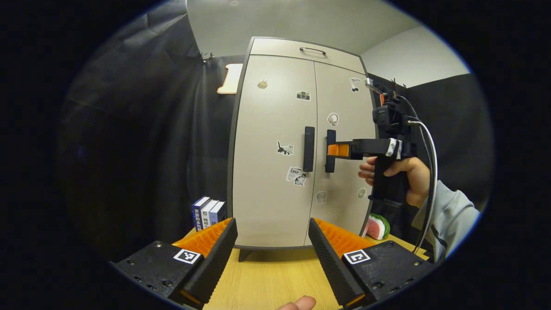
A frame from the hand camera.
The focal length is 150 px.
Q: Pick the nearer of the watermelon-slice toy at column 377, row 226 and the shoe cabinet at column 302, row 144.
A: the shoe cabinet
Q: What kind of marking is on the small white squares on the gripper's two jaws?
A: Black-and-white square marker patterns
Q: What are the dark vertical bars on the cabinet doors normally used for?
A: Pulling the doors open
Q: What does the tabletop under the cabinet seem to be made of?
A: It seems to be made of light-coloured wood or a wood-look material.
